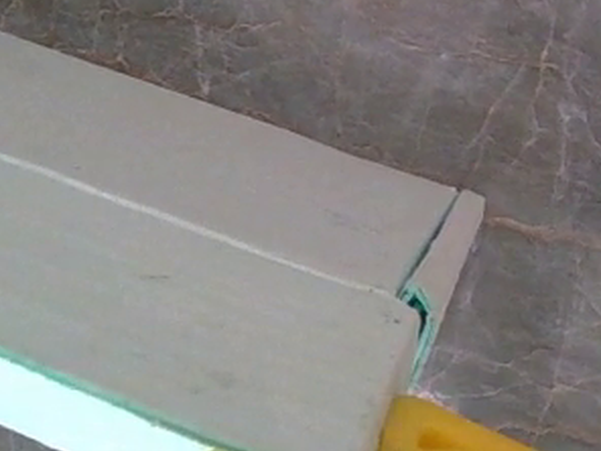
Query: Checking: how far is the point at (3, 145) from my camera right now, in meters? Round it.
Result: Roughly 0.13 m.
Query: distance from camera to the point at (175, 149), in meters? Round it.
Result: The depth is 0.16 m.
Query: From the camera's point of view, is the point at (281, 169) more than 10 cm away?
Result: Yes.
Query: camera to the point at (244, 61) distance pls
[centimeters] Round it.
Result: That's 21 cm.
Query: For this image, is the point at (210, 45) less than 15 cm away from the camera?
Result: No.
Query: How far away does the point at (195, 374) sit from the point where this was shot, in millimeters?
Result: The depth is 90 mm.
